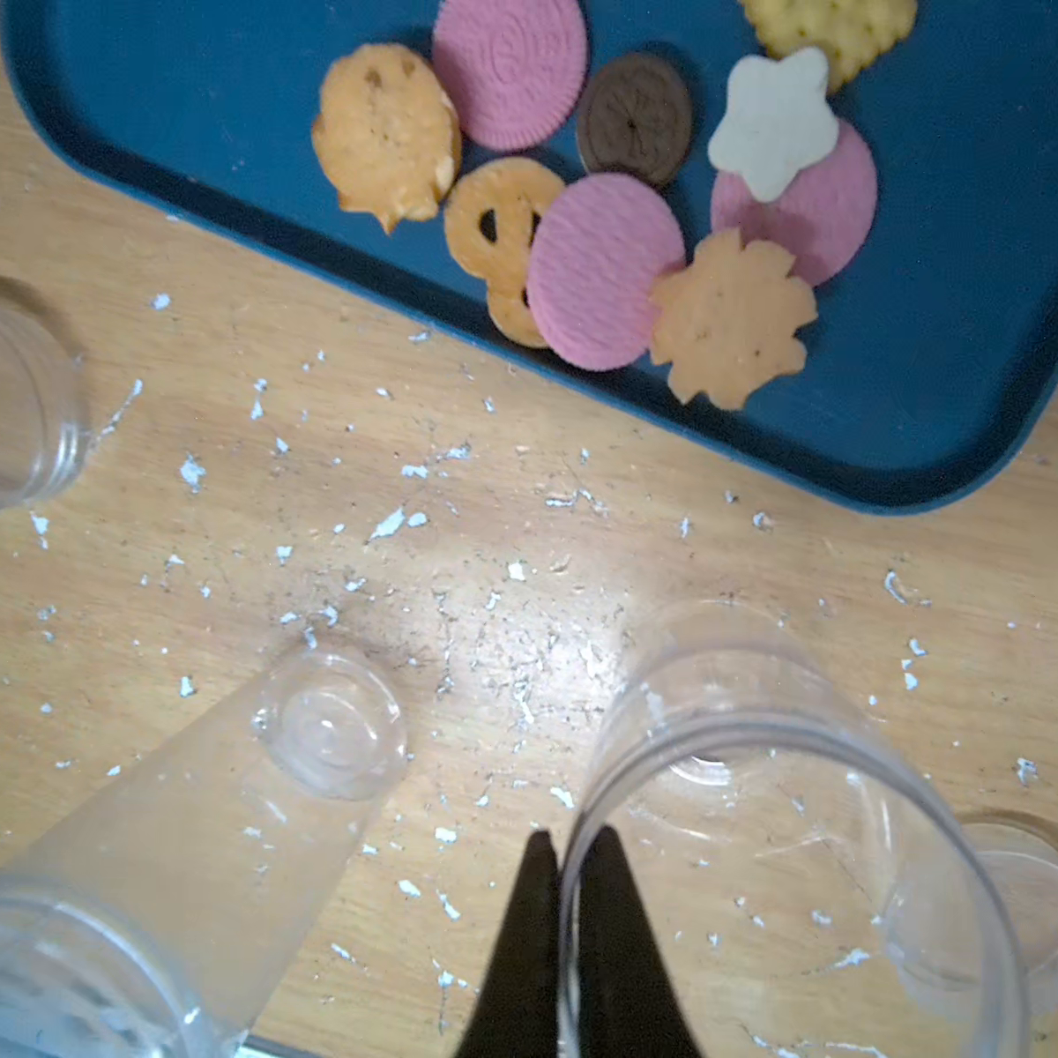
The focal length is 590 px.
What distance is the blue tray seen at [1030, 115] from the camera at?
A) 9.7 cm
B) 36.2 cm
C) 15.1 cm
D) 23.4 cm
C) 15.1 cm
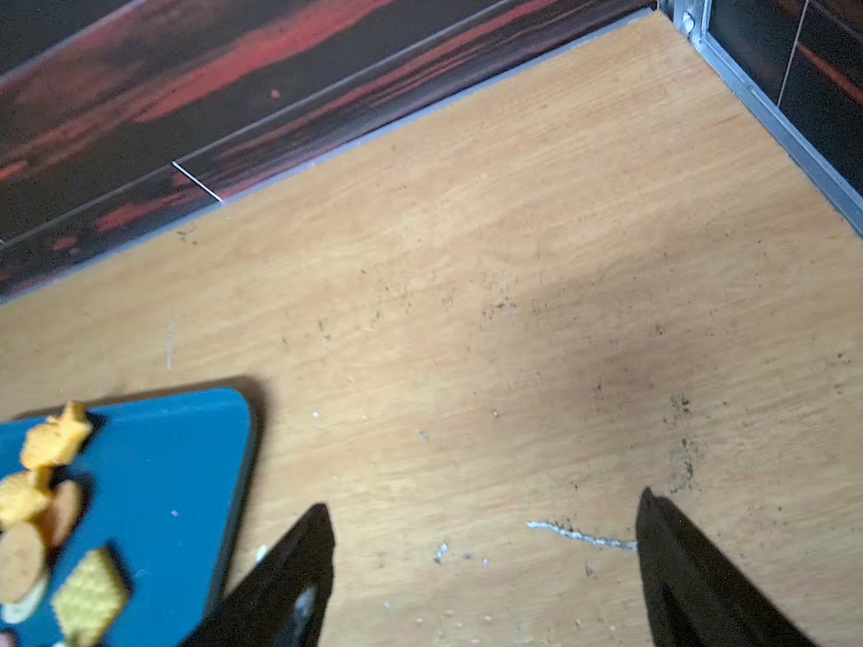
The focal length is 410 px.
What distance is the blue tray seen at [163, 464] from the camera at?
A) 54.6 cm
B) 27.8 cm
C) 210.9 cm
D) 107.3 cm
B) 27.8 cm
